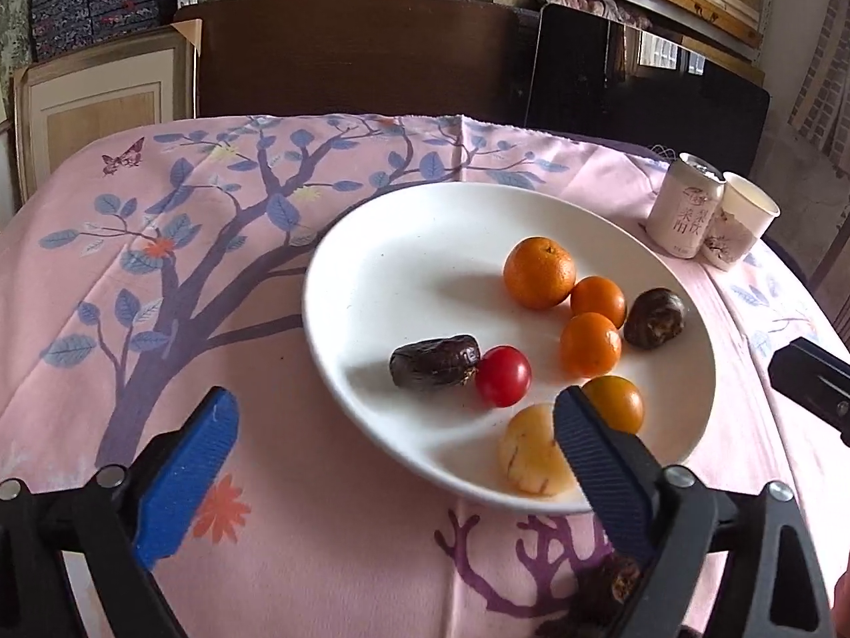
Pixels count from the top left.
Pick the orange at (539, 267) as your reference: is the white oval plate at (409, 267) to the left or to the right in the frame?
Left
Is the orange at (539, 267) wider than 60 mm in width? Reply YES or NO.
NO
